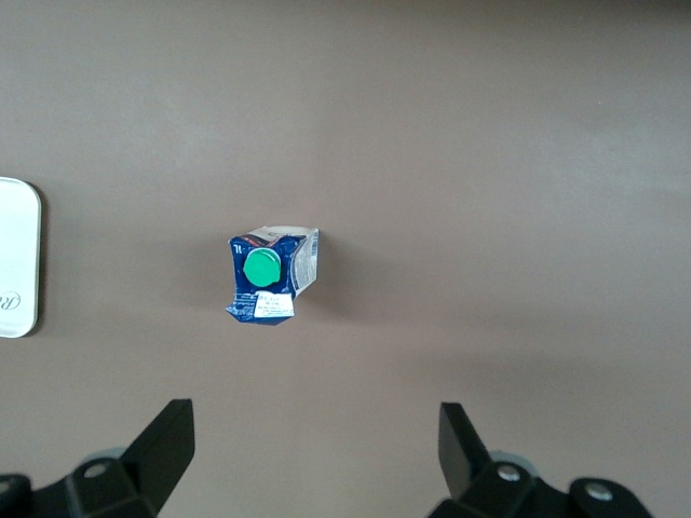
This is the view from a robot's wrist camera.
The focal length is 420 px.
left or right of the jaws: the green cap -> left
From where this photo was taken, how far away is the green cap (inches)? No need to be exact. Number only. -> 14
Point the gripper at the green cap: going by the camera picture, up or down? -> up
